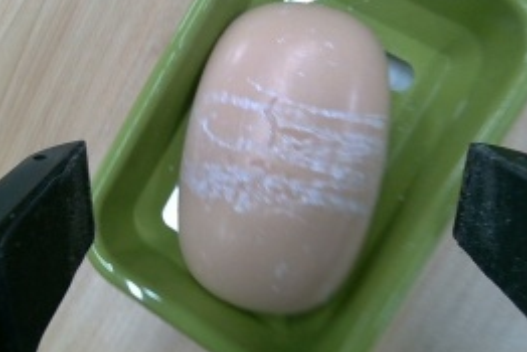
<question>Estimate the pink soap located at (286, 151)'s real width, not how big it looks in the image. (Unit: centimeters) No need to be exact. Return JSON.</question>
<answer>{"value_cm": 6}</answer>
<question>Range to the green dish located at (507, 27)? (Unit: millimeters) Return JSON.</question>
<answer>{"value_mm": 113}</answer>
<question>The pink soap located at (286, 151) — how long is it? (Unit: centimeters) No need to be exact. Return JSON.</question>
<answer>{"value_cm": 9}</answer>
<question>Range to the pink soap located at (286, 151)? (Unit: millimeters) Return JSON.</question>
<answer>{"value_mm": 116}</answer>
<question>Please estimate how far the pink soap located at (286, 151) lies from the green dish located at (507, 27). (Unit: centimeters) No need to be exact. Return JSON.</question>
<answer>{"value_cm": 7}</answer>
